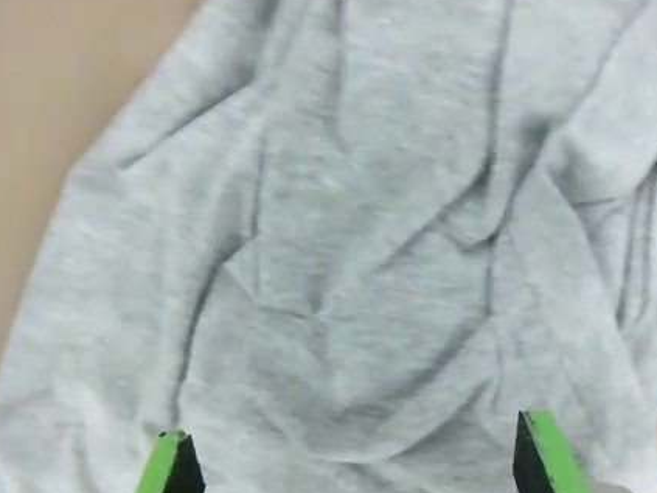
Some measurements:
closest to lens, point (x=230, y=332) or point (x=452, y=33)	point (x=452, y=33)
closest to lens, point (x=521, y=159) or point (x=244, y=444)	point (x=521, y=159)
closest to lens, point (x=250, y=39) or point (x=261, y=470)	point (x=250, y=39)
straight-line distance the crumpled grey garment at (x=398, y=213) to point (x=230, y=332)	58 mm
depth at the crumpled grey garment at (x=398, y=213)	145 mm
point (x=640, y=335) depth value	147 mm
